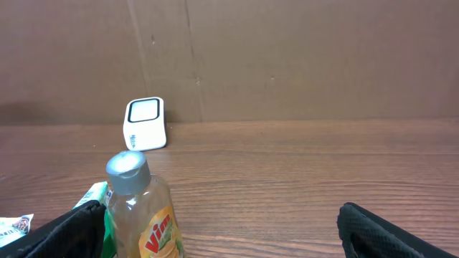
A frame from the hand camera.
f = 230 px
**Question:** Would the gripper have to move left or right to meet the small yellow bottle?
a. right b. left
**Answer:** b

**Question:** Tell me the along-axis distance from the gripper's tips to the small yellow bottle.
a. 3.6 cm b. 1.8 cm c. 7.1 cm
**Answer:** c

